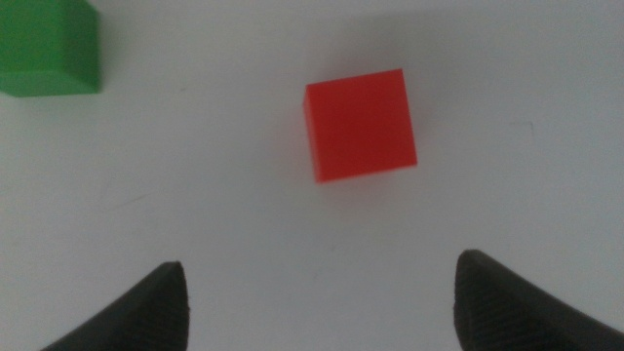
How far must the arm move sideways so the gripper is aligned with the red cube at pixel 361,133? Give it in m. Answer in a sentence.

With respect to the gripper tips, the lateral displacement of the red cube at pixel 361,133 is 0.021 m right.

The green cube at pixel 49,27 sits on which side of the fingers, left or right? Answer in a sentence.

For alignment with the green cube at pixel 49,27, the direction of travel is left.

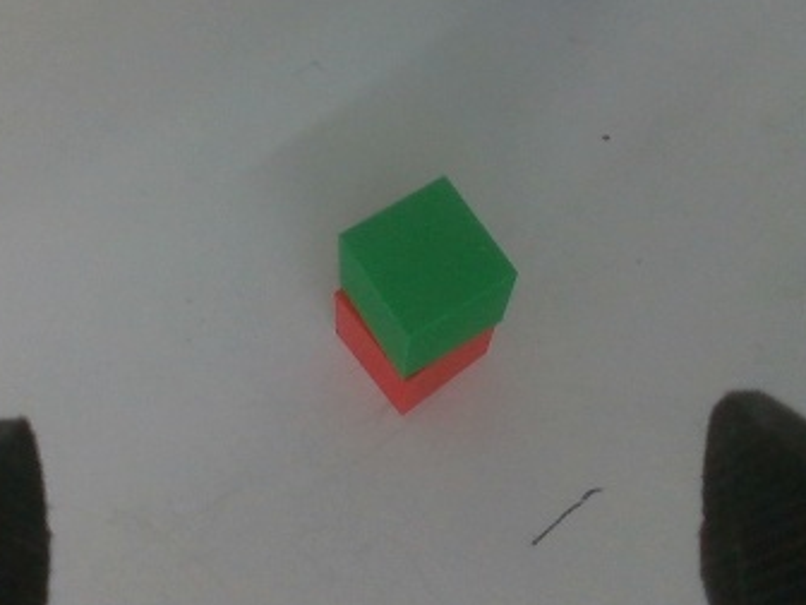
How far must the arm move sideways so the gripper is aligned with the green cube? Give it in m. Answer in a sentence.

With respect to the gripper tips, the lateral displacement of the green cube is 0.025 m right.

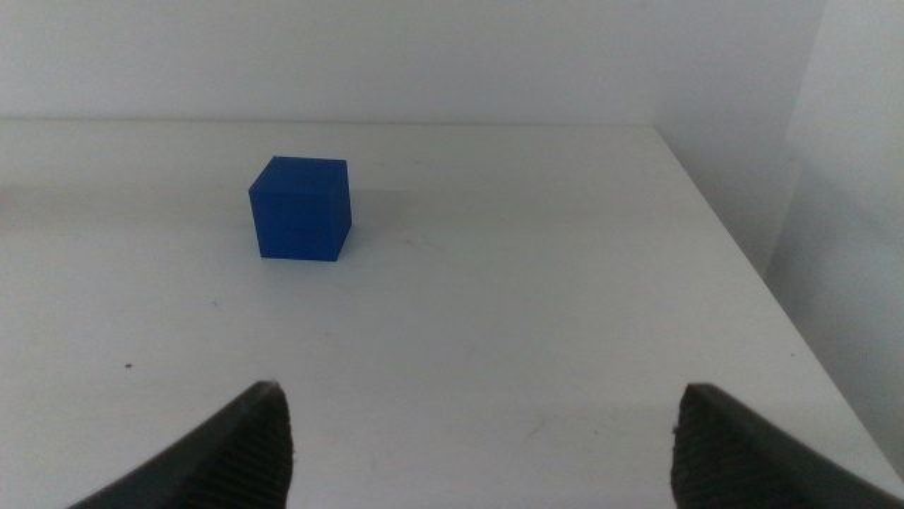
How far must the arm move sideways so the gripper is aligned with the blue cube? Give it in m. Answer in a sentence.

With respect to the gripper tips, the lateral displacement of the blue cube is 0.104 m left.

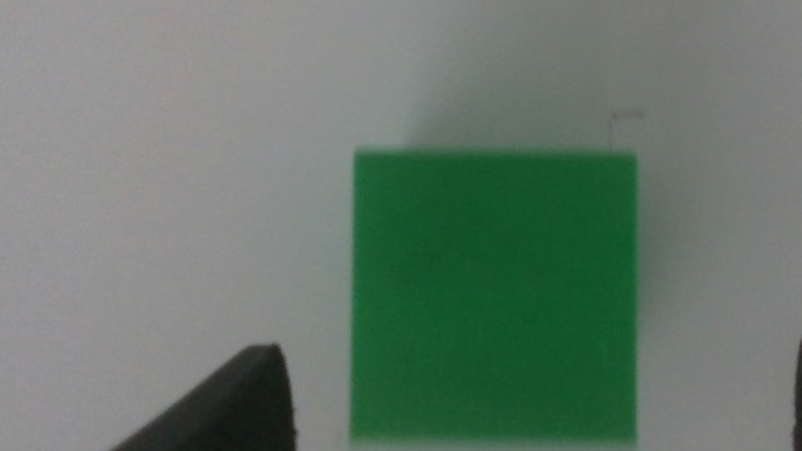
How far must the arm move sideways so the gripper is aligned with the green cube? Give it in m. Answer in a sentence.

With respect to the gripper tips, the lateral displacement of the green cube is 0.009 m left.

